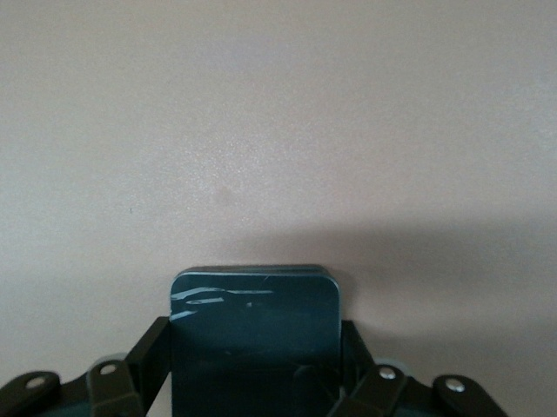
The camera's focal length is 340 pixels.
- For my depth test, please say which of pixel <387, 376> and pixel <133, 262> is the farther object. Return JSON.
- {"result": "pixel <133, 262>"}
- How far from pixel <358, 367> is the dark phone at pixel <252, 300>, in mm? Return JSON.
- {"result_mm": 49}
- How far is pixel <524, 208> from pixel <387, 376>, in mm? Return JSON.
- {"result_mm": 95}
